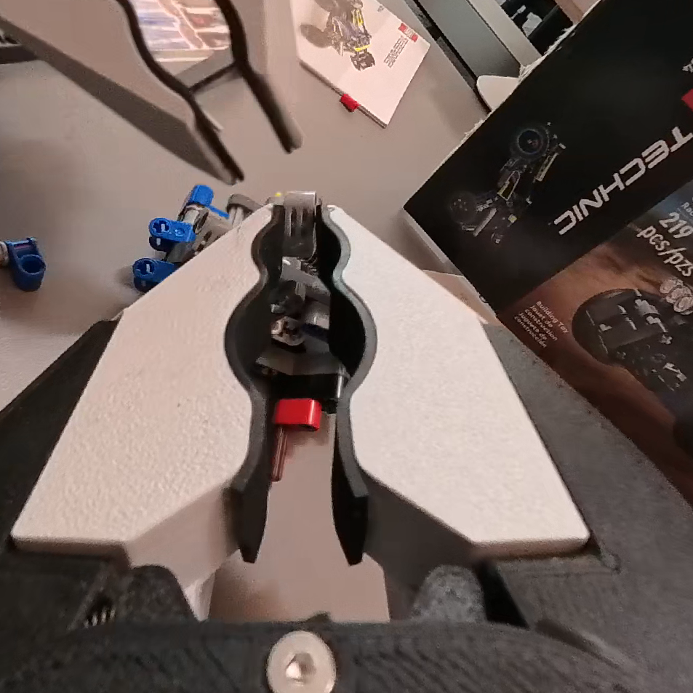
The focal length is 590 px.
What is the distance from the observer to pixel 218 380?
0.084 metres

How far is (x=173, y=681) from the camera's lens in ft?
0.173

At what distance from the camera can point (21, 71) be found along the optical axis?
7.71 inches

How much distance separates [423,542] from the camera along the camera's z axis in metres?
0.071

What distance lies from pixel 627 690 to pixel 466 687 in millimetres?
13

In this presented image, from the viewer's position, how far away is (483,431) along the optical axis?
81 millimetres

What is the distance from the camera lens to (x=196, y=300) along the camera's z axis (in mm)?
97

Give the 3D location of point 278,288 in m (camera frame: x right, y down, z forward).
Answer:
(-0.021, -0.019, 0.172)

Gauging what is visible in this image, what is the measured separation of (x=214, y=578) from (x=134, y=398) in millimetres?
94

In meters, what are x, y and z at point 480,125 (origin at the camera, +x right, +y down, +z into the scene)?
(0.056, -0.097, 0.246)

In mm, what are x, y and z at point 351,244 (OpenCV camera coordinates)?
(0, -21, 113)

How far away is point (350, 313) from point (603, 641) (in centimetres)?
5.6

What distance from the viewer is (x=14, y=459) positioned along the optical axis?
2.83 inches

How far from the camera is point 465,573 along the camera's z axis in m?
0.066

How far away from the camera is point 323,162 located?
27.4cm
